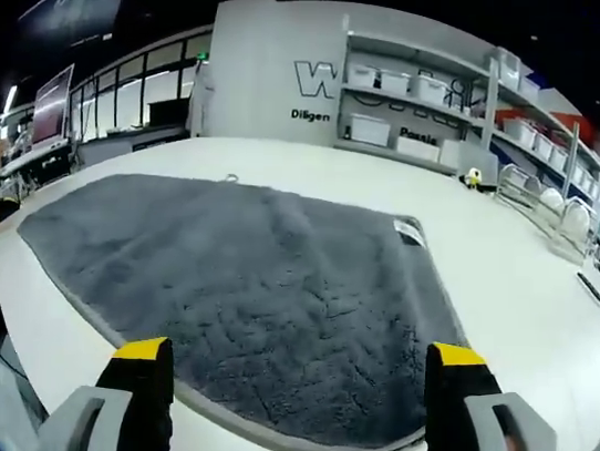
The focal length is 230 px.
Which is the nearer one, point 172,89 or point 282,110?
point 282,110

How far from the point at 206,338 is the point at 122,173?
23.81 inches

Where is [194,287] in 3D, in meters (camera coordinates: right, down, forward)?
(-0.086, 0.050, 0.172)

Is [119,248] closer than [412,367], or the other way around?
[412,367]

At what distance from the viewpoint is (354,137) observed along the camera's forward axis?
2.20m

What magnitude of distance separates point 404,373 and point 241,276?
148 millimetres

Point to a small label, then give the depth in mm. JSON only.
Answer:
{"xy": [410, 233], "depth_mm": 288}

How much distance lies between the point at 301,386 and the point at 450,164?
99.27 inches

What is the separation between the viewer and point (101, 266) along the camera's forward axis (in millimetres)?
172

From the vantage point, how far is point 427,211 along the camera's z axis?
42.6 centimetres

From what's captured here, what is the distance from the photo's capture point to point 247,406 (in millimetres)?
97

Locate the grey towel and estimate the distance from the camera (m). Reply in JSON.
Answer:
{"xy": [248, 295], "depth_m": 0.174}

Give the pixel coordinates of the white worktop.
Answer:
(503, 284)

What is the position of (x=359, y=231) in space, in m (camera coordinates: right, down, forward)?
(0.073, 0.006, 0.283)

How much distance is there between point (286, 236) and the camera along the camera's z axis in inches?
10.22

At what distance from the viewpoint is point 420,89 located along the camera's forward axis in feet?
5.44

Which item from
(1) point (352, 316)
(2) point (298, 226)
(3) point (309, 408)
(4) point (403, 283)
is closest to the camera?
(3) point (309, 408)

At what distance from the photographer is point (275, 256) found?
0.735 feet

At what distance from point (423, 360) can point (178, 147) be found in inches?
40.91

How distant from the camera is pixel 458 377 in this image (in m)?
0.06
